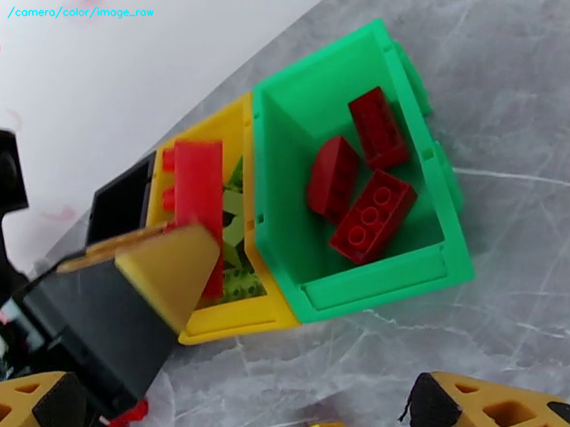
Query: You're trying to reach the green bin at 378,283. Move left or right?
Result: Right!
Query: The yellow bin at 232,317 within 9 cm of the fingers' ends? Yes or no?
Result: No
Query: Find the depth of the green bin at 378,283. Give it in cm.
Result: Estimated at 23.0 cm.
